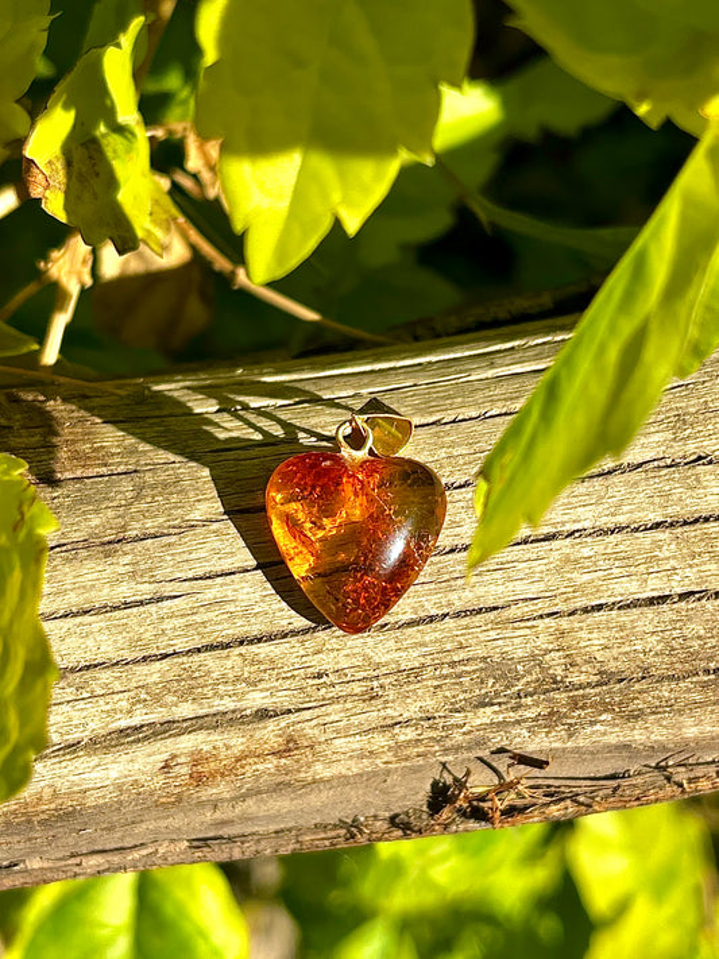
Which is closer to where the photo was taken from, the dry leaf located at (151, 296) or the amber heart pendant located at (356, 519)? the amber heart pendant
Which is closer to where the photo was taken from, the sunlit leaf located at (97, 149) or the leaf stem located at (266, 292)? the sunlit leaf
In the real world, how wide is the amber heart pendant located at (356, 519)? 0.020 m
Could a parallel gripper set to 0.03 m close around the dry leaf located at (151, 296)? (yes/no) yes
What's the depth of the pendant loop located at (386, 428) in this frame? 0.178 m
